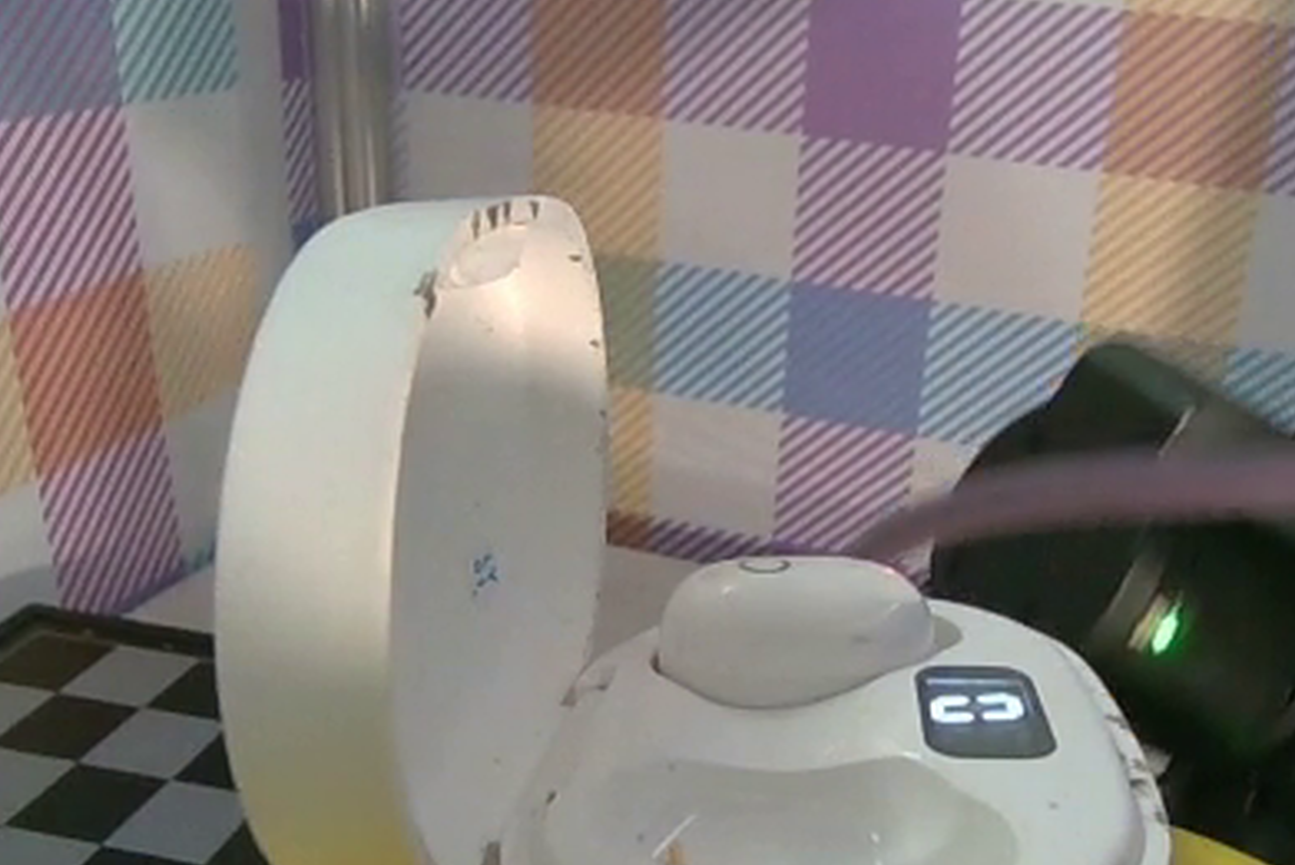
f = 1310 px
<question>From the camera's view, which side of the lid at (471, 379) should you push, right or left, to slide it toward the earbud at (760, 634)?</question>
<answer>Left.</answer>
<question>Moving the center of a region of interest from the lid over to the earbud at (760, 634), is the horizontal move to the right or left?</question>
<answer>Right.</answer>
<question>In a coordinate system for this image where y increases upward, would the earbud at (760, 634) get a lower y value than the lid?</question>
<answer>Yes.</answer>
